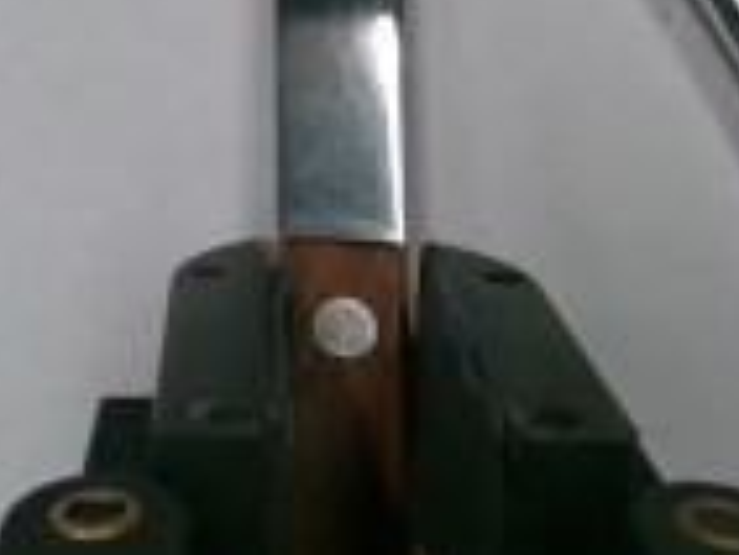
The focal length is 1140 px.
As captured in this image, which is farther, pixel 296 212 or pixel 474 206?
pixel 474 206

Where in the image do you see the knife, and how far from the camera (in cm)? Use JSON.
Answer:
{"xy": [338, 96], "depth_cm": 11.5}

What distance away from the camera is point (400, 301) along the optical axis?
0.308ft

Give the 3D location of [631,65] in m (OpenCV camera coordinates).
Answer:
(0.029, -0.024, 0.131)

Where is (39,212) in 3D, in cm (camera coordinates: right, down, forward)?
(-3.5, -0.7, 11.8)

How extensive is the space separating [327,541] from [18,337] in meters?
0.046

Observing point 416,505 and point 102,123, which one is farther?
point 102,123

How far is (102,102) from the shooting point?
123 millimetres

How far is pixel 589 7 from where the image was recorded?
0.435 feet

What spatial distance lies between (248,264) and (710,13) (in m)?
0.067

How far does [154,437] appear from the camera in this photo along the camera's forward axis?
70 mm

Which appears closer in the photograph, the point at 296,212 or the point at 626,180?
the point at 296,212

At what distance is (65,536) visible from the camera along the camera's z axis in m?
0.064

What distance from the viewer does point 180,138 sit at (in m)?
0.122

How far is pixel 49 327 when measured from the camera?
0.373 ft

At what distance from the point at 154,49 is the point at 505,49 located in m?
0.039

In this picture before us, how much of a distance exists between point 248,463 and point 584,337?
0.057m

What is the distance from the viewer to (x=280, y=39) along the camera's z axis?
0.408ft
